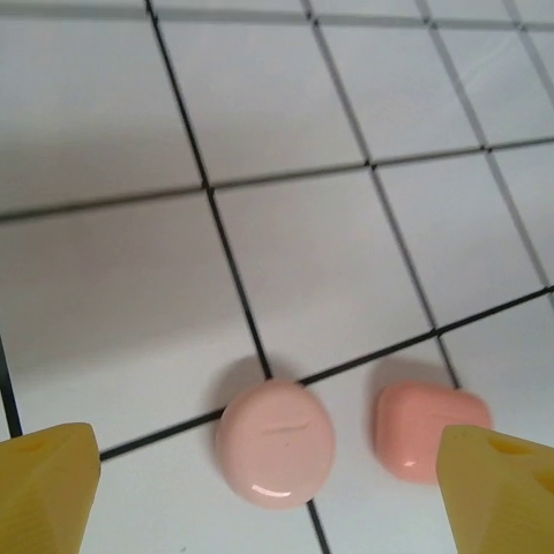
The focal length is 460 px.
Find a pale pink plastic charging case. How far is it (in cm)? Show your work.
Pixel: (276, 444)
Edge pixels: (275, 380), (275, 508)
Size in pixels = 508 - 380 = 128 px
Physical size: about 4.8 cm
Depth = focal length * physical size / size in pixels = 460 * 4.8 / 128 = 17.2 cm
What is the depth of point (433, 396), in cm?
20.8
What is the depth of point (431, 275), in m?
0.254
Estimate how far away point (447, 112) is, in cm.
29.9
